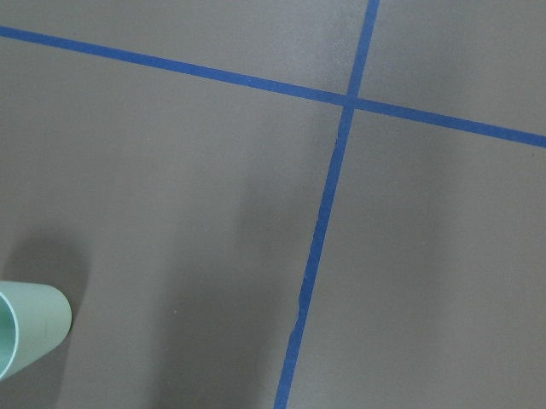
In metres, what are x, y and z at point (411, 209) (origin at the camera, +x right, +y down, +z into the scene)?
(0.119, 0.005, 0.339)

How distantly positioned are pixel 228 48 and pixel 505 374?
37.0cm

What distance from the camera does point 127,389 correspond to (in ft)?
1.09

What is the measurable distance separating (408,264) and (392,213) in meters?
0.04

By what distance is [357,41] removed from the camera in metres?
0.36

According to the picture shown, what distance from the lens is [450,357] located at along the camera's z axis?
0.32 meters

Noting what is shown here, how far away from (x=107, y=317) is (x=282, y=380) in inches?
6.32

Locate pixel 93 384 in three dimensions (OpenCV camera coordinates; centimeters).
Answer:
(-15.4, 15.5, 33.5)

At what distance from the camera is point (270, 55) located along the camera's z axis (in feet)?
1.20

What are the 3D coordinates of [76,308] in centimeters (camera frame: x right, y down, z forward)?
(-17.2, 9.3, 34.4)

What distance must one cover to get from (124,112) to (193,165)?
0.08 m

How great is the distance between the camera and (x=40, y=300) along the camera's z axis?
0.30m

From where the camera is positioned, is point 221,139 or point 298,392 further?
point 221,139

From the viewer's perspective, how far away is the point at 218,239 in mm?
346

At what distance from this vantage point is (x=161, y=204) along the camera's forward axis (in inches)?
13.87

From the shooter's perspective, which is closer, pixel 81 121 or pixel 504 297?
pixel 504 297

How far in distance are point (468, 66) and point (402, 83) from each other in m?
0.06

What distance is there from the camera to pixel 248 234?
13.57 inches

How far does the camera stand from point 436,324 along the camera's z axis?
327 millimetres

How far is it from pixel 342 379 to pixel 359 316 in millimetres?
53
